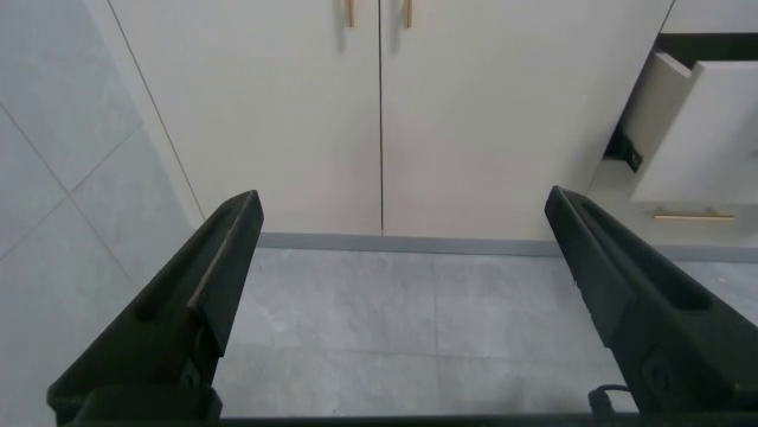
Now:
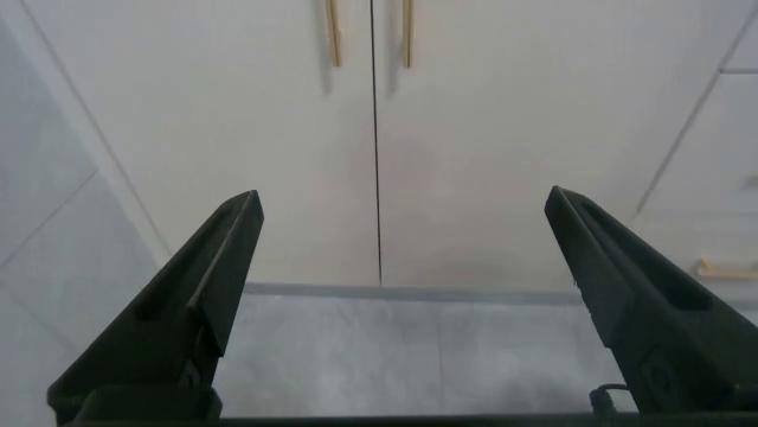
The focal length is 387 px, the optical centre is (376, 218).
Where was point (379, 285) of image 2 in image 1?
[381, 234]
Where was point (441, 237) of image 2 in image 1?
[435, 186]
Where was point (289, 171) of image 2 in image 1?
[307, 122]
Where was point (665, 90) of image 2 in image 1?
[616, 50]
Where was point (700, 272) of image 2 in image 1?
[658, 216]
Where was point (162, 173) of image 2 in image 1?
[198, 125]
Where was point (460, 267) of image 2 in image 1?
[452, 215]
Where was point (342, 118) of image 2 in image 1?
[353, 73]
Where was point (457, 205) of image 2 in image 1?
[449, 155]
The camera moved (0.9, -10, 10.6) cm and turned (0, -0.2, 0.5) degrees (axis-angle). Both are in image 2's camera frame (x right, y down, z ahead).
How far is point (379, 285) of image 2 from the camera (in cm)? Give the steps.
Same point in image 1: (381, 234)
Lens distortion: small
With the camera's turn undone = (381, 234) rotated by (0, 0.2, -0.5) degrees = (382, 234)
Shift in y = 234 - 285 = -51 px
Pixels from centre = 234 - 218 = 16 px
Depth = (focal length * move down - pixels from centre * move ahead) / shift = (387 * (-10) - 16 * 10.6) / (-51) = (-3870 - 169.6) / (-51) = -4039.6 / (-51) = 79.2 cm
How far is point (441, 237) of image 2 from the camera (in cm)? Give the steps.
Same point in image 1: (435, 186)
Lens distortion: small
With the camera's turn undone = (435, 186) rotated by (0, 0.2, -0.5) degrees = (436, 185)
Shift in y = 185 - 237 = -52 px
Pixels from centre = 185 - 218 = -33 px
Depth = (focal length * move down - pixels from centre * move ahead) / shift = (387 * (-10) - (-33) * 10.6) / (-52) = (-3870 - (-349.8)) / (-52) = -3520.2 / (-52) = 67.7 cm
